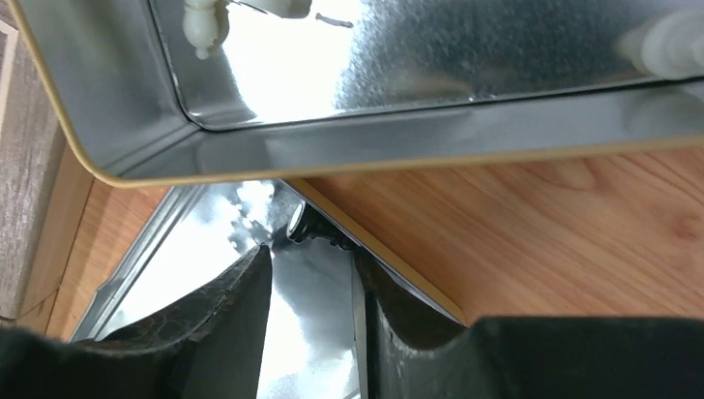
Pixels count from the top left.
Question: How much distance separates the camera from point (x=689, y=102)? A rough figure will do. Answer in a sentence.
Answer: Point (x=689, y=102) is at a depth of 10 centimetres.

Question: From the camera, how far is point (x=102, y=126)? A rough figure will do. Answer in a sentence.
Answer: From the lens, point (x=102, y=126) is about 10 centimetres away.

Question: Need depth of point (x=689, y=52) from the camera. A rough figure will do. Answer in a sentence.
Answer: The depth of point (x=689, y=52) is 10 centimetres.

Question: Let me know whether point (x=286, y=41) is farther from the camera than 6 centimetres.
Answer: Yes.

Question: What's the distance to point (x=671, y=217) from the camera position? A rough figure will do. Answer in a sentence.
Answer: Seen from the camera, point (x=671, y=217) lies at a depth of 13 centimetres.

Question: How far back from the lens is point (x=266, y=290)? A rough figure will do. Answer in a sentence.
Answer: The distance between the lens and point (x=266, y=290) is 13 centimetres.

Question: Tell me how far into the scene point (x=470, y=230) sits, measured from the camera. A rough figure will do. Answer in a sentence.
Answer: The distance from the camera to point (x=470, y=230) is 14 centimetres.

